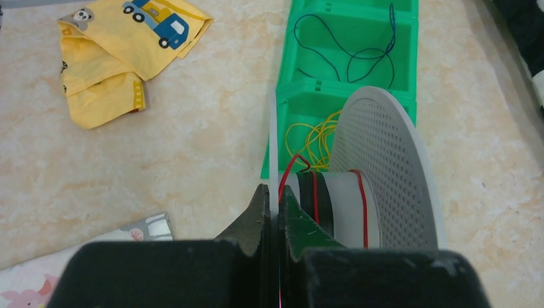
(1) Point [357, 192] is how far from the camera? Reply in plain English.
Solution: The range from the camera to point [357, 192] is 6.5 inches.
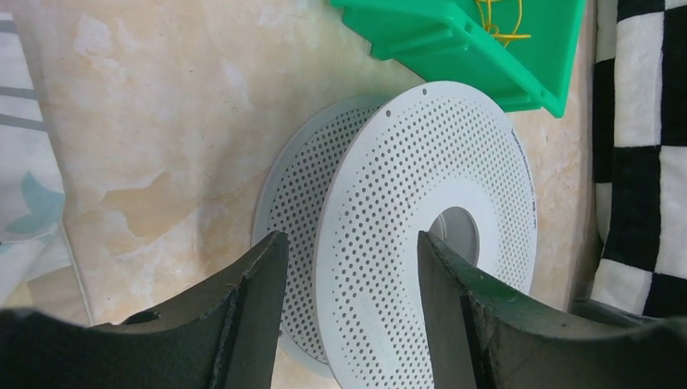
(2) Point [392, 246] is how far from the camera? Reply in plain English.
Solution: The range from the camera to point [392, 246] is 8.0 inches.
